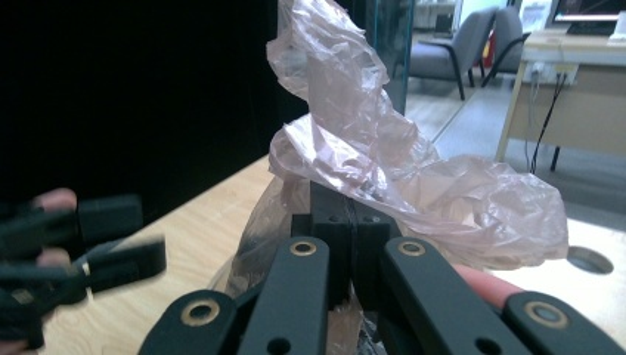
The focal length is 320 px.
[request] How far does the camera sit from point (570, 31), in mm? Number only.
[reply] 1411
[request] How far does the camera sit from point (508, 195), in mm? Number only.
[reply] 139
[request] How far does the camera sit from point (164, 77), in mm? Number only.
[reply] 1069
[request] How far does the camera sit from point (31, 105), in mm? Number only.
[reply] 758
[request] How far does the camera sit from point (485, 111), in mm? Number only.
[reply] 2669
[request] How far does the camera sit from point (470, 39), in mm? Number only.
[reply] 2823
